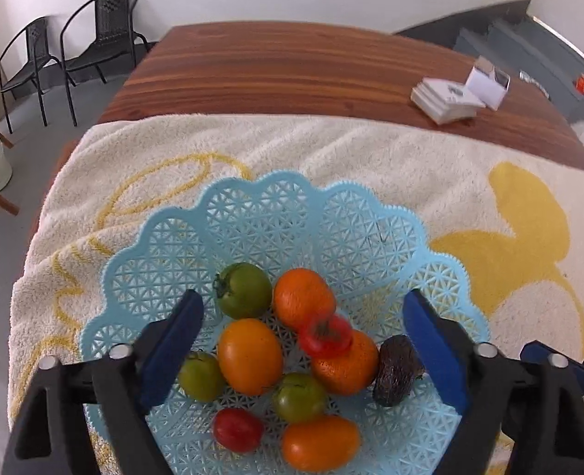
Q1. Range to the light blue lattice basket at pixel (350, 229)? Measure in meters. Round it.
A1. 0.18 meters

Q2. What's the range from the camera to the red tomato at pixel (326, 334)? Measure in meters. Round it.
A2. 0.13 meters

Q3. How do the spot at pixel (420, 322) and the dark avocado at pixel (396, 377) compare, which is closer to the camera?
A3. the spot at pixel (420, 322)

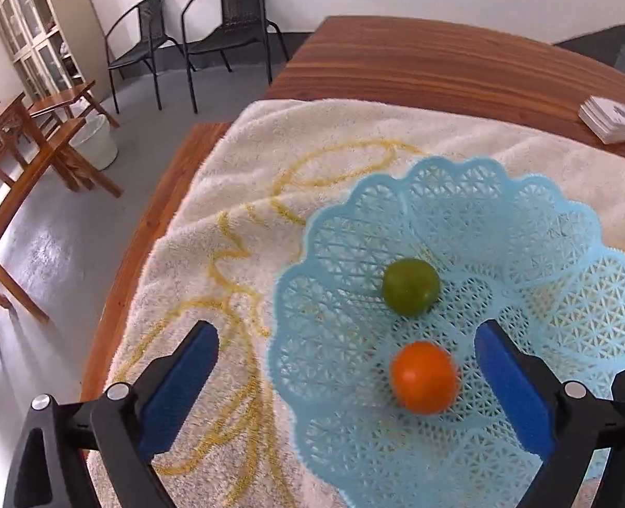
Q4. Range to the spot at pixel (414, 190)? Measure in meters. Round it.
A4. 0.19 meters

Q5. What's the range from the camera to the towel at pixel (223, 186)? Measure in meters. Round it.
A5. 0.27 meters

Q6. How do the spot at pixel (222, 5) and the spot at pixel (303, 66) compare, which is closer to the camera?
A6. the spot at pixel (303, 66)

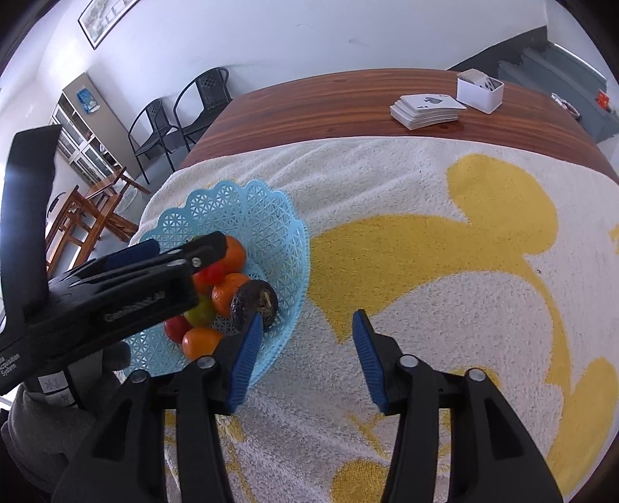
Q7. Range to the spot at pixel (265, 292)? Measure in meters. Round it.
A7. 0.17 meters

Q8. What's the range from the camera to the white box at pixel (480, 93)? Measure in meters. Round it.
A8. 0.25 meters

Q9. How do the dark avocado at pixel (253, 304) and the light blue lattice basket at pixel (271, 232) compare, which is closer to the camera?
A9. the dark avocado

